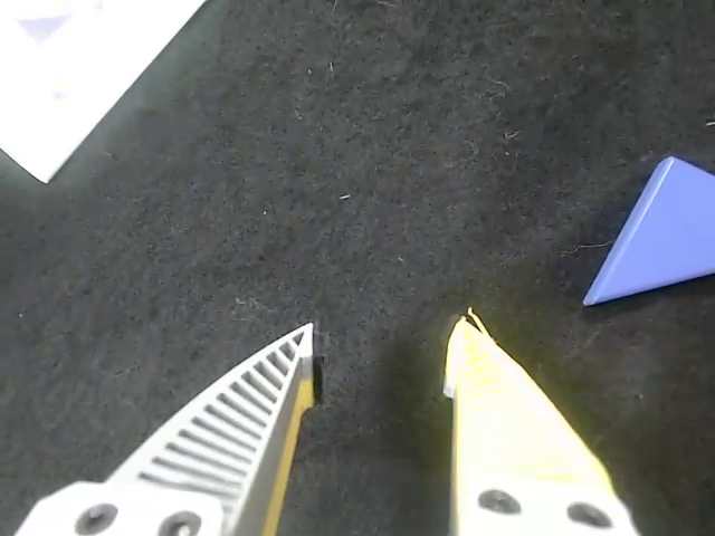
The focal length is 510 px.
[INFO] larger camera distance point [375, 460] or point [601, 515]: point [375, 460]
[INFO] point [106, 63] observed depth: 18.4 cm
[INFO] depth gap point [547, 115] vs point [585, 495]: 7.8 cm
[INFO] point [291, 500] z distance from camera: 13.9 cm
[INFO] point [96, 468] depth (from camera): 14.9 cm
